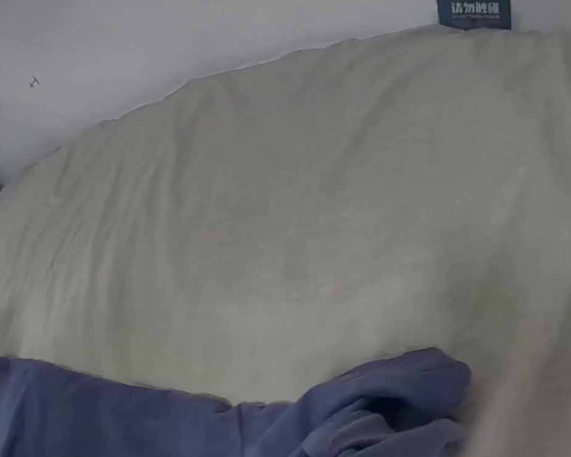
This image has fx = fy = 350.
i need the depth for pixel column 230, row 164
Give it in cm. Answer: 45.3cm.
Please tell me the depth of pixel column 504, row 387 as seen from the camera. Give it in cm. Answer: 16.3cm.
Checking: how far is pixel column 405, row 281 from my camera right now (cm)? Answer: 24.2cm.
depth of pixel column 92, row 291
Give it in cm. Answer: 38.6cm.
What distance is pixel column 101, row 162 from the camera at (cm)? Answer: 70.0cm.
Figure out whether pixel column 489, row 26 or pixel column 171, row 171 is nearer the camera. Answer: Pixel column 171, row 171.
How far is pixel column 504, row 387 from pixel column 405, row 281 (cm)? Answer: 10.4cm.
